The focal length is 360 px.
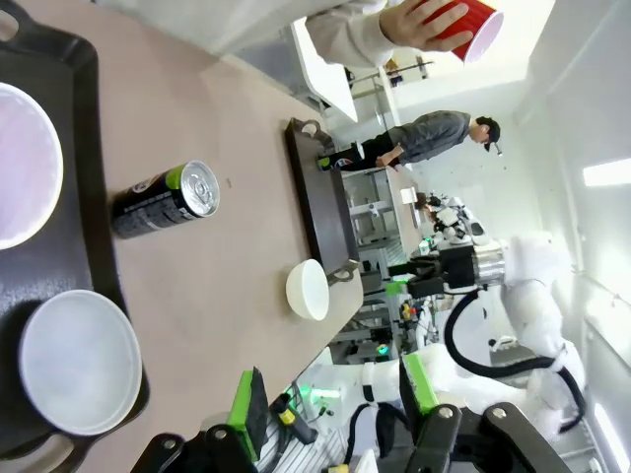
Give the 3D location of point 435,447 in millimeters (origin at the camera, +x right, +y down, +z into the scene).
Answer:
(31, 53, 78)

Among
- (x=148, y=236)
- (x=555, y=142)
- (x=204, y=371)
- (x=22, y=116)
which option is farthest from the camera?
(x=555, y=142)

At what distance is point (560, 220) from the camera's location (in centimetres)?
321.6

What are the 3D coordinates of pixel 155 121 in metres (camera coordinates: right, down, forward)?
(-0.203, -0.153, 0.407)

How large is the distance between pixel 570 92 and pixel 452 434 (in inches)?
146.54

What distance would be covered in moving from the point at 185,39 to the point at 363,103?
3238mm

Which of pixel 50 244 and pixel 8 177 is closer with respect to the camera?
pixel 8 177

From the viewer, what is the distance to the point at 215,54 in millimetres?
557

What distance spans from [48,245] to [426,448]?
0.32 metres

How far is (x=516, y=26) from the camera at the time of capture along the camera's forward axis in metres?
2.86

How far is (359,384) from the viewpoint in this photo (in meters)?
0.89

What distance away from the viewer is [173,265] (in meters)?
0.40

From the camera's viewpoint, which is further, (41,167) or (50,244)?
(50,244)

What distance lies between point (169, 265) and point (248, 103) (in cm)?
38.2

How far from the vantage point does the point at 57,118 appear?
270 millimetres

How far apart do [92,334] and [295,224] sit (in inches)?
19.88

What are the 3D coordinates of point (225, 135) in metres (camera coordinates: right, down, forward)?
(-0.145, -0.172, 0.550)

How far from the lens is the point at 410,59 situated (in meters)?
3.55

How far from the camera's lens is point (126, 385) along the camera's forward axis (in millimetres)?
258

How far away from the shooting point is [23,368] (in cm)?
17.3

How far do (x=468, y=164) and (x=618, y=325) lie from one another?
2475 millimetres

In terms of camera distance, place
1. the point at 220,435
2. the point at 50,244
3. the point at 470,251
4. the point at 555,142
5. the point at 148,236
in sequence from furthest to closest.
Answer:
the point at 555,142 → the point at 470,251 → the point at 148,236 → the point at 50,244 → the point at 220,435

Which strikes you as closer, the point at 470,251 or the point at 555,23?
the point at 470,251
